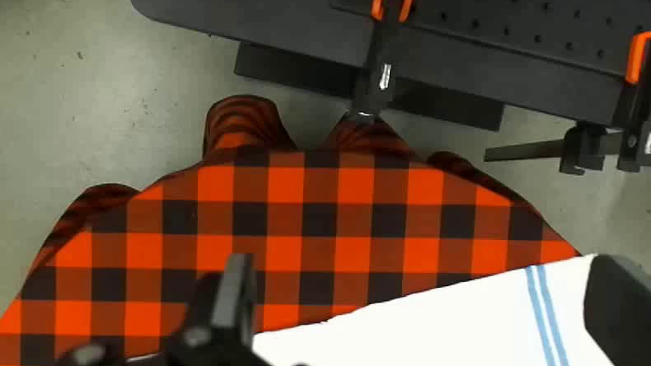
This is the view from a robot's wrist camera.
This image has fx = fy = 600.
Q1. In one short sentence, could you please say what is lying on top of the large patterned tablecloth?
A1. A white cloth with blue stripes is lying on the tablecloth.

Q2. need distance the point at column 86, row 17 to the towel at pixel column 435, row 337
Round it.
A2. 119 centimetres.

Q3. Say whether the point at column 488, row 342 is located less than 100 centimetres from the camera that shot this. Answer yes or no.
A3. Yes.

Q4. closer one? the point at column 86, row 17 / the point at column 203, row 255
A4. The point at column 203, row 255.

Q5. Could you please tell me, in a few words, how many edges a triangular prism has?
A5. Nine edges

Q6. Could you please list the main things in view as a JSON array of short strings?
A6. ["red and black checked cloth", "white cloth with blue stripes", "dark metal equipment with orange parts", "grey floor", "blurry dark gripper parts"]

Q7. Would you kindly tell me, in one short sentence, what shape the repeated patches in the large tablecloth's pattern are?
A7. The patches are roughly square.

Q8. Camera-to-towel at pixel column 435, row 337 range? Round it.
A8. 72 centimetres.

